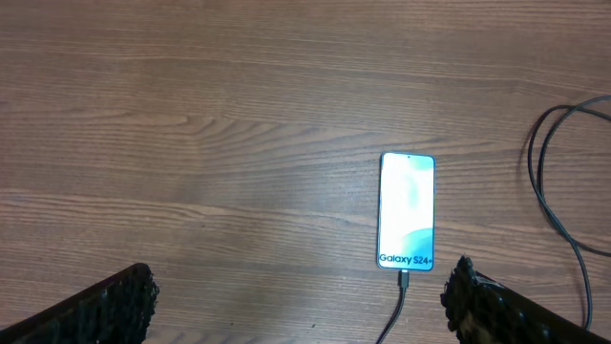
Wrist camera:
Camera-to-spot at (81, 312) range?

6.6 centimetres

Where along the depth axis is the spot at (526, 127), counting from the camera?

45.9 centimetres

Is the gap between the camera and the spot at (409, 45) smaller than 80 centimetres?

yes

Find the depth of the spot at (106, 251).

40.4 centimetres

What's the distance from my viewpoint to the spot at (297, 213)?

42.3 centimetres

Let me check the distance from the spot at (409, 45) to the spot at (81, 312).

50.8 centimetres

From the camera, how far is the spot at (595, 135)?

46.2 centimetres

